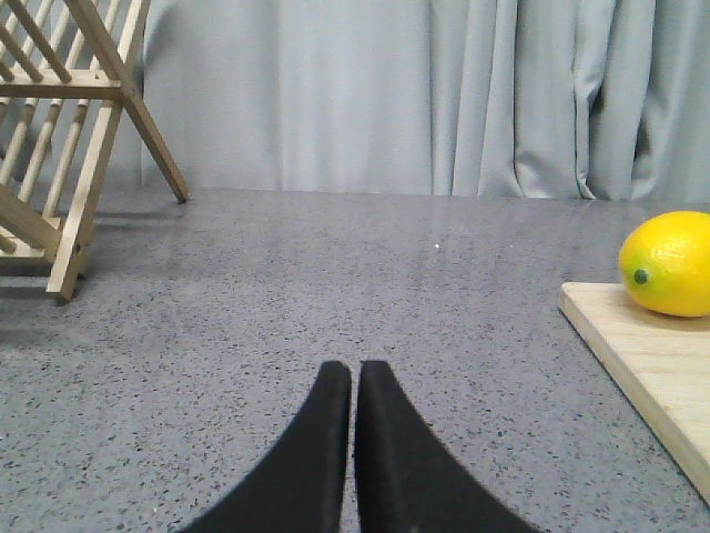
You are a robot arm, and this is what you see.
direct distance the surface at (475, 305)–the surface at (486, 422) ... 13.5 centimetres
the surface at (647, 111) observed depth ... 67.5 centimetres
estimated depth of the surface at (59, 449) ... 24.9 centimetres
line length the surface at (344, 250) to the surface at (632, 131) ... 40.8 centimetres
